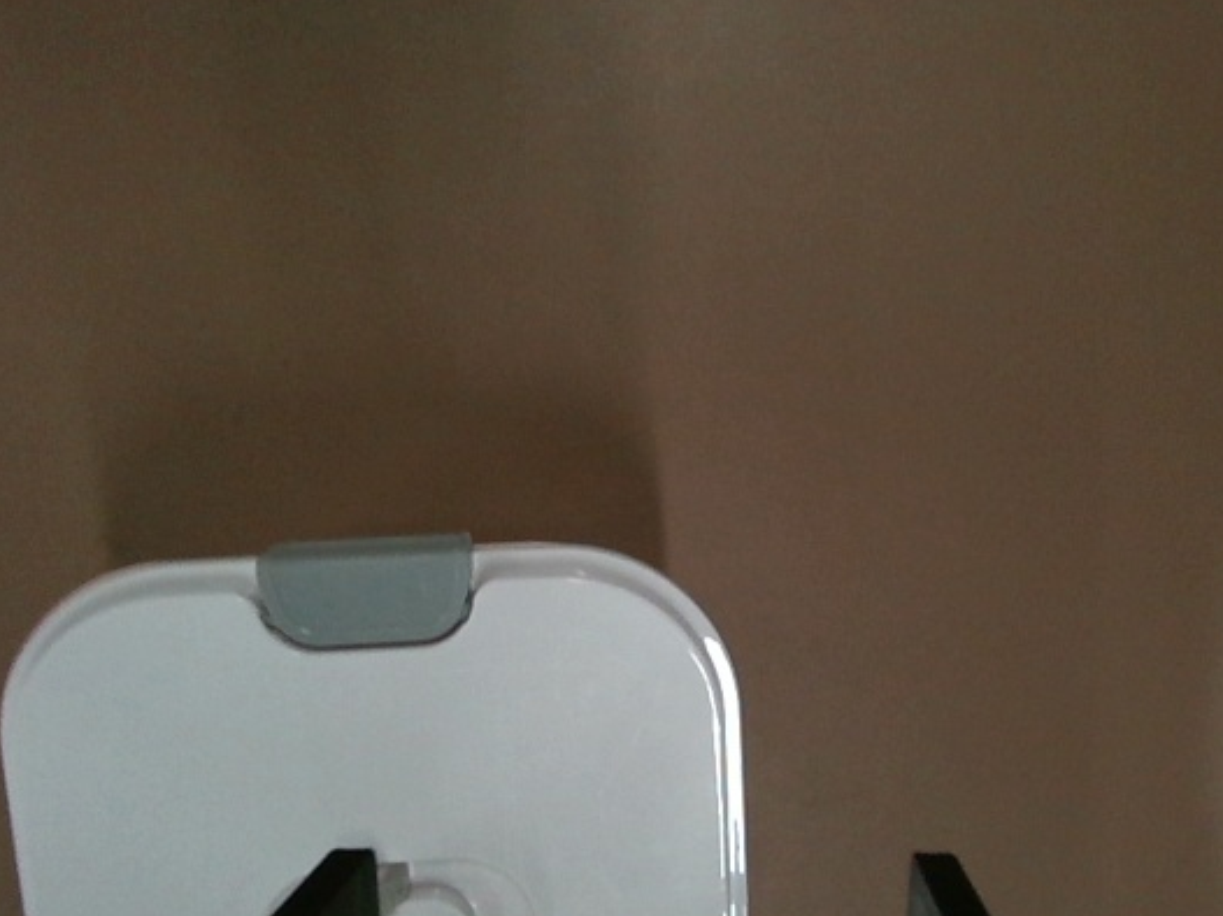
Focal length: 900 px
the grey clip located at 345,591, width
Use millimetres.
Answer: 33 mm
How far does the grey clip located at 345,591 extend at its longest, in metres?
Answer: 0.063 m
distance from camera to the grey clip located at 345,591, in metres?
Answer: 0.276 m
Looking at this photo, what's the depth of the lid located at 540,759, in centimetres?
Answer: 29.9 cm
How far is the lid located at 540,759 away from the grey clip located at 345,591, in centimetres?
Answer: 8.3 cm
